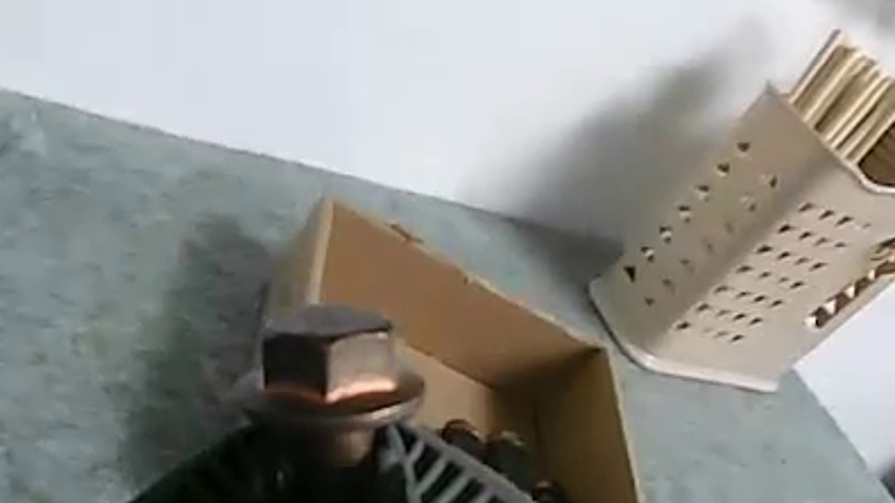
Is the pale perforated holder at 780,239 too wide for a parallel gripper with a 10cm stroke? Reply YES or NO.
YES.
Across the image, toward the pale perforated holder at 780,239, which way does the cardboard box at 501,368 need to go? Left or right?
right
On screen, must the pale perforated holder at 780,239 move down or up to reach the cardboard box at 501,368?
down
